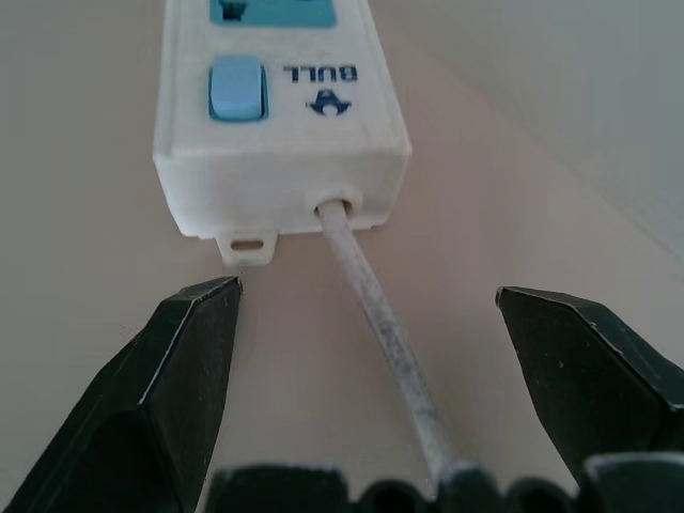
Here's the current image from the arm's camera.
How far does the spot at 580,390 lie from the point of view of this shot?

7.1 cm

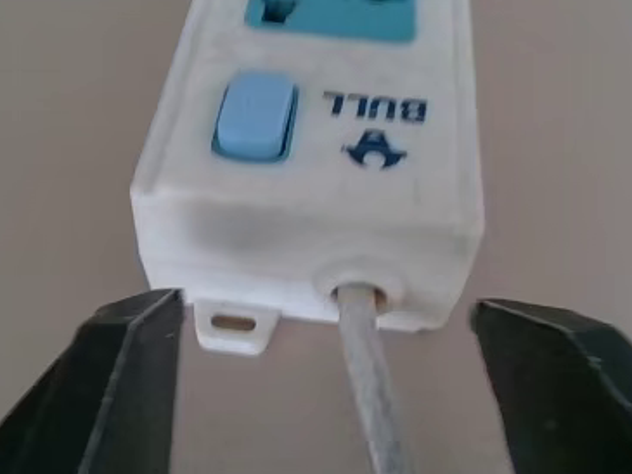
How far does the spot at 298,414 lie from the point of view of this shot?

13.0 cm

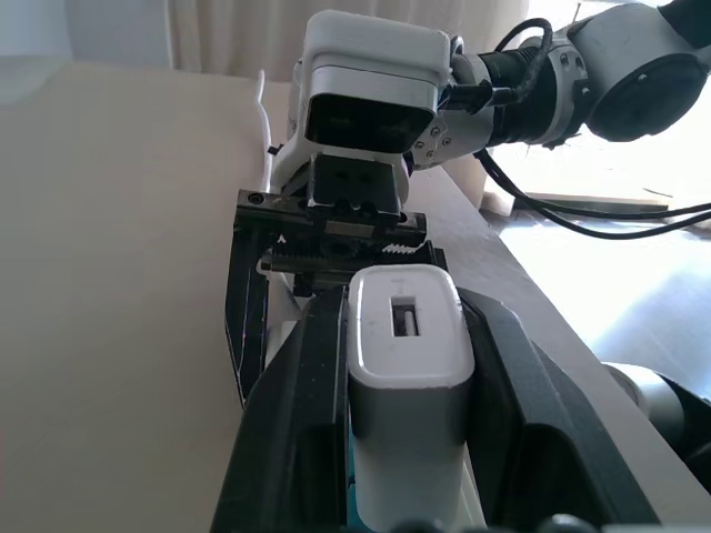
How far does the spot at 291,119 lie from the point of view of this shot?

24.2 cm

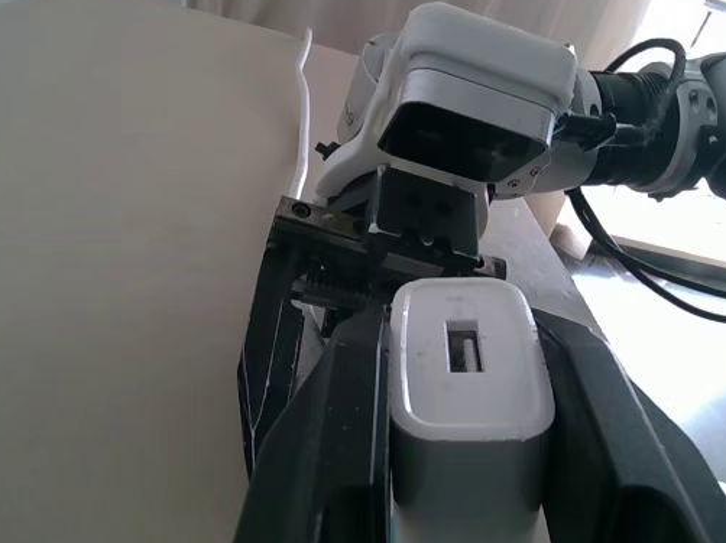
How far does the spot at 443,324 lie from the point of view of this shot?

8.8 cm

